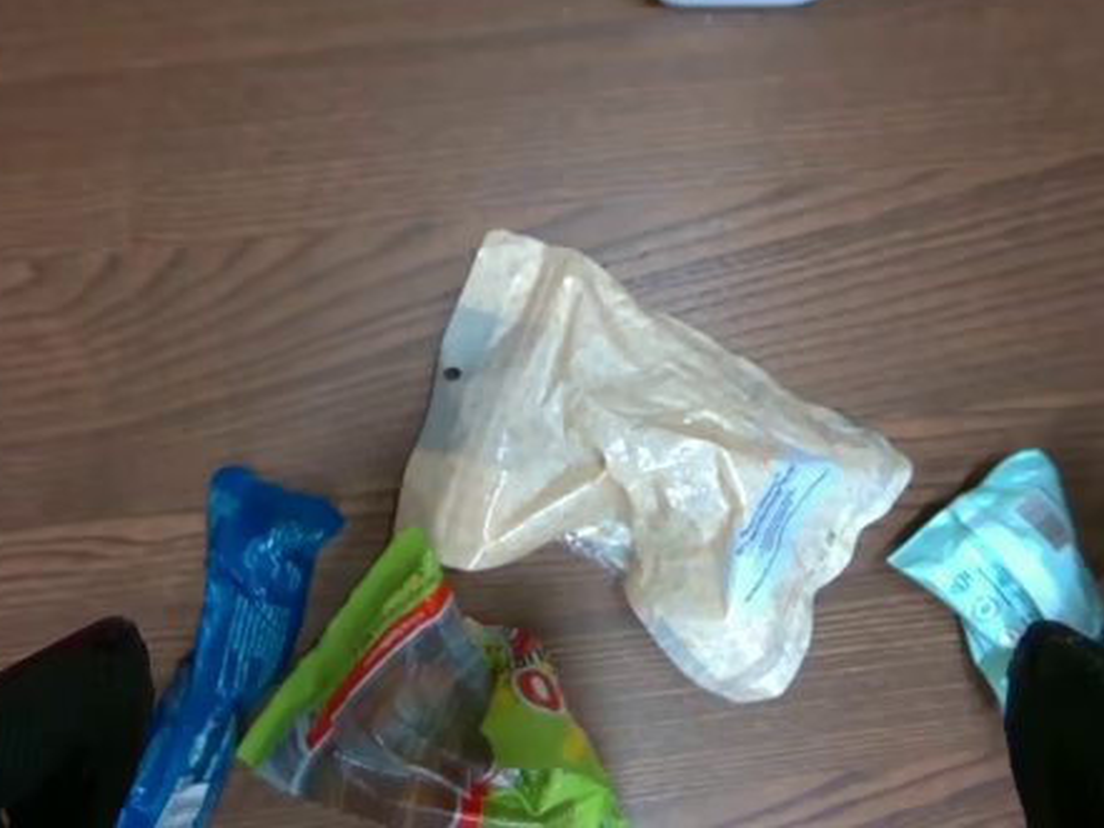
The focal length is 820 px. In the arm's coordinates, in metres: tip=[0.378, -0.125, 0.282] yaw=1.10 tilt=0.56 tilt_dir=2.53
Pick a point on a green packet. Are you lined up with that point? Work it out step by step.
Green packet: at (416, 729)
Going straight down, the gripper lands at: (512, 522)
Offset right in the picture ~ -0.036 m
Offset up in the picture ~ -0.079 m
Picture right, in the arm's axes = (cos(yaw), sin(yaw)) = (cos(1.10), sin(1.10)) = (0.454, 0.891)
Picture up, in the arm's axes = (-sin(yaw), cos(yaw)) = (-0.891, 0.454)
Move = offset right * picture right + offset up * picture up = -0.036 * (0.454, 0.891) + (-0.079) * (-0.891, 0.454) = (0.054, -0.068) m
Target = tip + move = (0.378, -0.125) + (0.054, -0.068) = (0.432, -0.193) m
Length of the move = sqrt(0.054**2 + (-0.068)**2) = 0.087 m
Lined up (within 0.02 m)? 0.087 >= 0.02, so no
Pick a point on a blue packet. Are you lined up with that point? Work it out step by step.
Blue packet: at (271, 526)
Going straight down, the gripper lands at: (512, 522)
Offset right in the picture ~ -0.100 m
Offset up in the picture ~ -0.004 m
Picture right, in the arm's axes = (cos(yaw), sin(yaw)) = (cos(1.10), sin(1.10)) = (0.454, 0.891)
Picture up, in the arm's axes = (-sin(yaw), cos(yaw)) = (-0.891, 0.454)
Move = offset right * picture right + offset up * picture up = -0.100 * (0.454, 0.891) + (-0.004) * (-0.891, 0.454) = (-0.042, -0.091) m
Target = tip + move = (0.378, -0.125) + (-0.042, -0.091) = (0.336, -0.216) m
Length of the move = sqrt((-0.042)**2 + (-0.091)**2) = 0.100 m
Lined up (within 0.02 m)? 0.100 >= 0.02, so no
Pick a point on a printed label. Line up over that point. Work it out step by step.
Printed label: at (804, 476)
Going straight down, the gripper lands at: (512, 522)
Offset right in the picture ~ 0.125 m
Offset up in the picture ~ 0.019 m
Picture right, in the arm's axes = (cos(yaw), sin(yaw)) = (cos(1.10), sin(1.10)) = (0.454, 0.891)
Picture up, in the arm's axes = (-sin(yaw), cos(yaw)) = (-0.891, 0.454)
Move = offset right * picture right + offset up * picture up = 0.125 * (0.454, 0.891) + 0.019 * (-0.891, 0.454) = (0.040, 0.120) m
Target = tip + move = (0.378, -0.125) + (0.040, 0.120) = (0.418, -0.005) m
Length of the move = sqrt(0.040**2 + 0.120**2) = 0.126 m
Lined up to begin with (within 0.02 m)? 0.126 >= 0.02, so no
